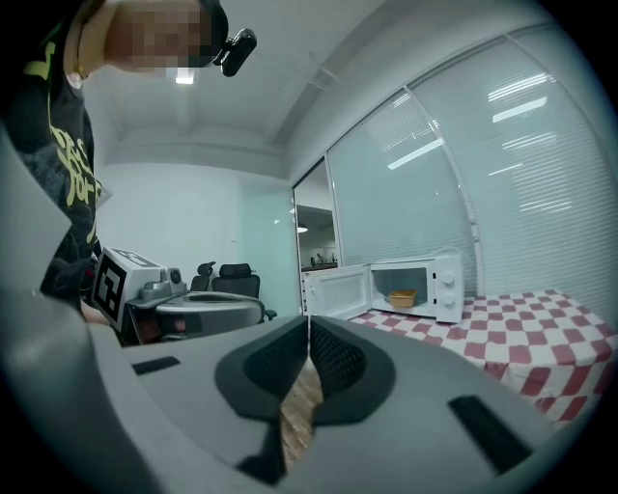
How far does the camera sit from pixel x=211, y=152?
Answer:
192 cm
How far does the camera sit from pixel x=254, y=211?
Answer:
207 cm
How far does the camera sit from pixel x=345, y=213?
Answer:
144 cm
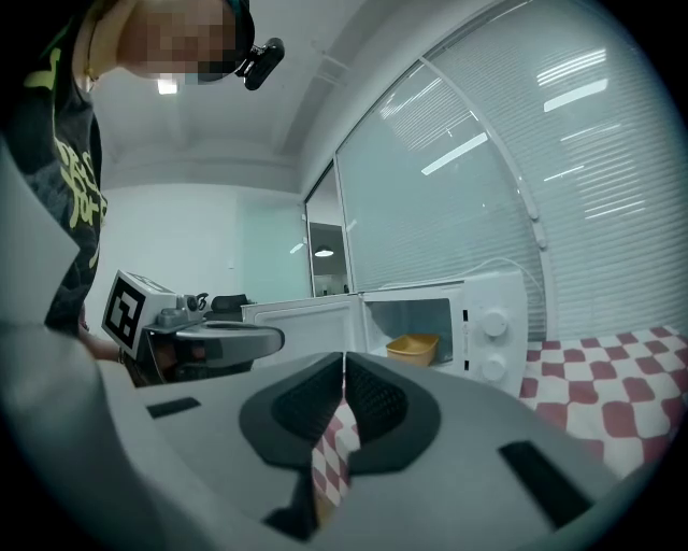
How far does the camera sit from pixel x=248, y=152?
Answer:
209 cm
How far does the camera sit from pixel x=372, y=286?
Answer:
107 cm
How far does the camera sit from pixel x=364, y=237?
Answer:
113 cm
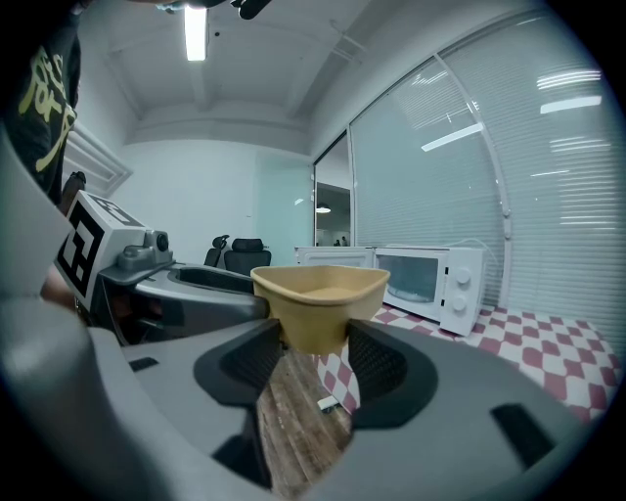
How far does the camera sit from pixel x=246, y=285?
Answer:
15 cm
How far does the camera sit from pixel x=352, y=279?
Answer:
21 cm
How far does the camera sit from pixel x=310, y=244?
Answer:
220 cm
